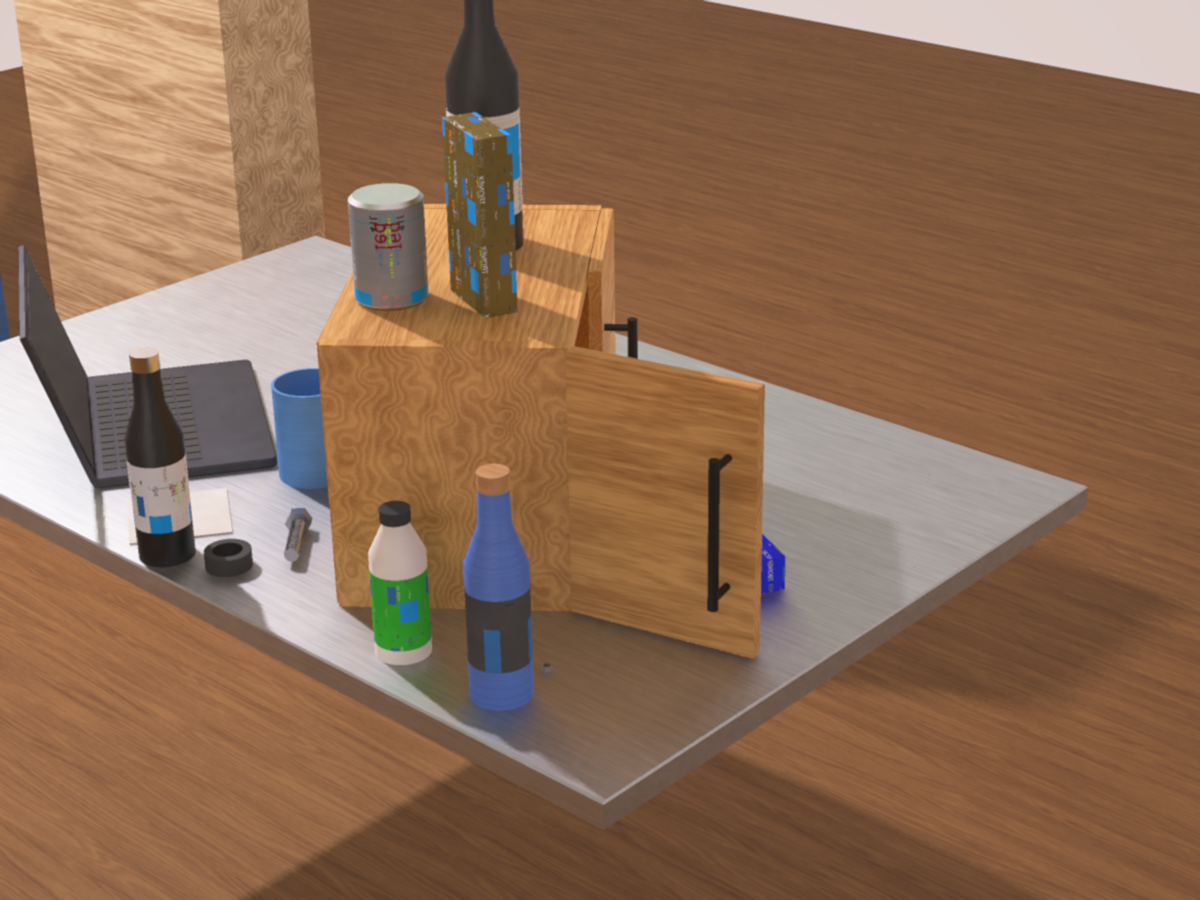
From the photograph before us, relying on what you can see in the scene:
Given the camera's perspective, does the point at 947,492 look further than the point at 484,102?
Yes

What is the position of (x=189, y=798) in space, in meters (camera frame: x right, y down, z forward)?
(-0.603, 0.512, 3.069)

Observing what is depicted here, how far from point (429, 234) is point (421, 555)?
1.469 ft

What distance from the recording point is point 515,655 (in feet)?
6.252

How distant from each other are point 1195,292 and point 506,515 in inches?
132.40

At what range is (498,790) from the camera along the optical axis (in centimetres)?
307.6

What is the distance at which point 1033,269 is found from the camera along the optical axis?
5.011 meters

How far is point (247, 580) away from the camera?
7.083 feet

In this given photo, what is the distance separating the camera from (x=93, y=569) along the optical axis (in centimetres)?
371.4

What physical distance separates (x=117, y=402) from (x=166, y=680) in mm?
935

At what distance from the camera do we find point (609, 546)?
2030 mm

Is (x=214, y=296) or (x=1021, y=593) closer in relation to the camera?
(x=214, y=296)

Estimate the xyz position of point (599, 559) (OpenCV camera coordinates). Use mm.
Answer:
(0, 107, 2042)

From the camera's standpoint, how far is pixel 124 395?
2.565 metres

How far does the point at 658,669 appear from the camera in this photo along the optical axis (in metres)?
1.988

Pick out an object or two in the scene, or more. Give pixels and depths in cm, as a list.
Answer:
- can (388, 246): 203.2 cm
- bolt (296, 529): 221.8 cm

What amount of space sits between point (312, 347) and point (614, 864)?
83.3cm

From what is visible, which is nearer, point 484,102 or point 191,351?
point 484,102
